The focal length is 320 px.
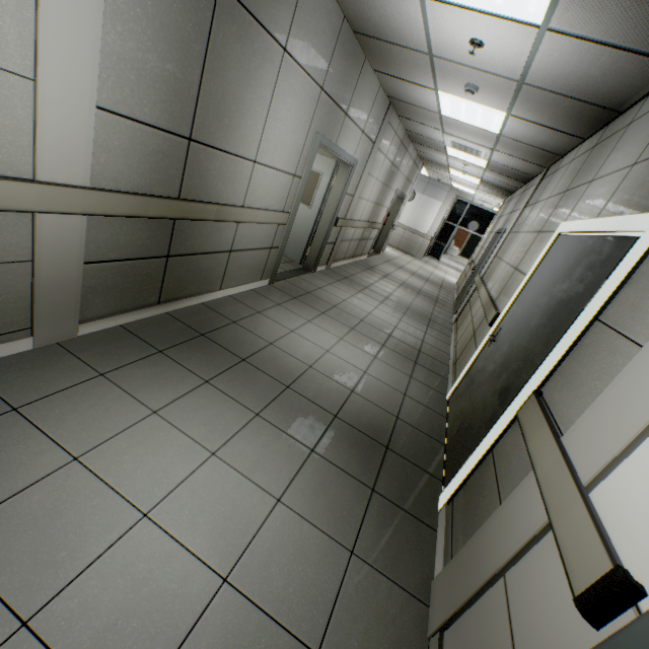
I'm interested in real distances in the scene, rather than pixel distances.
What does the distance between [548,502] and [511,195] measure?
10.8 m

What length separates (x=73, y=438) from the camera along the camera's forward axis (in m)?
1.81

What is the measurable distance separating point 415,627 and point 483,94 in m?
5.16

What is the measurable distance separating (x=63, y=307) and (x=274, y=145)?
258 centimetres

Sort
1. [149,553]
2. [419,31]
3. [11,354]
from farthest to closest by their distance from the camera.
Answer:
[419,31]
[11,354]
[149,553]

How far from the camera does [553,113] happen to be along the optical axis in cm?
370

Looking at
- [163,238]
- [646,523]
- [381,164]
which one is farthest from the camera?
[381,164]

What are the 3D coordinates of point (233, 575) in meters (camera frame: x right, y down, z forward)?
(-0.43, 1.18, 1.52)

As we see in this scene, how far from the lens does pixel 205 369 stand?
8.96 feet

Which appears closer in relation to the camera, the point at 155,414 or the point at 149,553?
the point at 149,553

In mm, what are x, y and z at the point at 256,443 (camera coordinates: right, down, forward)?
(-475, 826, 2250)

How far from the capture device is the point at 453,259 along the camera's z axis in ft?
77.2

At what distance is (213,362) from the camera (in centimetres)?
286

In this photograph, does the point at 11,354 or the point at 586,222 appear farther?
the point at 586,222

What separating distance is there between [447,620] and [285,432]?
1.39m

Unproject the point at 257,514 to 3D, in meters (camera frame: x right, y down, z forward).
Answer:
(-0.38, 1.07, 1.82)

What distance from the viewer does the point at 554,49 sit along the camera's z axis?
2.64 meters

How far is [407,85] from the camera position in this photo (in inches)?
186

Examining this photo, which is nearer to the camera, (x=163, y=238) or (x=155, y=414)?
(x=155, y=414)

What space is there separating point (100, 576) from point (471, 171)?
34.4 feet

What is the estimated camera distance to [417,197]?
14.5 meters

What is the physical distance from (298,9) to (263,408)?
3.54 metres

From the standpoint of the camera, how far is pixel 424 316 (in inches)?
267
